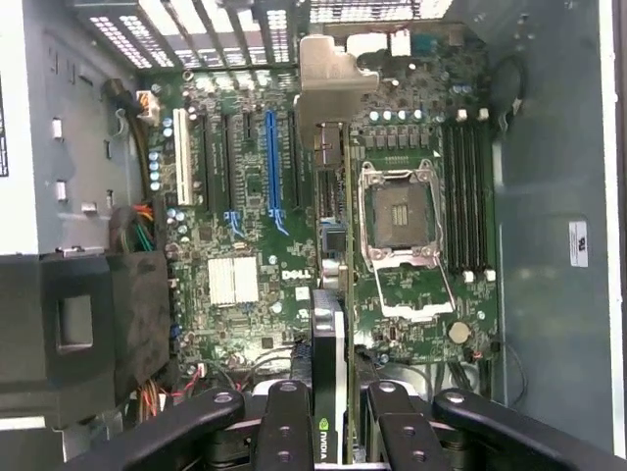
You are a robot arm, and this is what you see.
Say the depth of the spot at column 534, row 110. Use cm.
29.8

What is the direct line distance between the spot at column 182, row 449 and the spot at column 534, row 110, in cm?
32.9

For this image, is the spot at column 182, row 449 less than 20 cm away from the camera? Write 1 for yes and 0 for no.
1

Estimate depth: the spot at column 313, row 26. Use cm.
32.7

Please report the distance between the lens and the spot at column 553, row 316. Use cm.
28.5

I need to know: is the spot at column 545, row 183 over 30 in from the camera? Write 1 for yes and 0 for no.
0

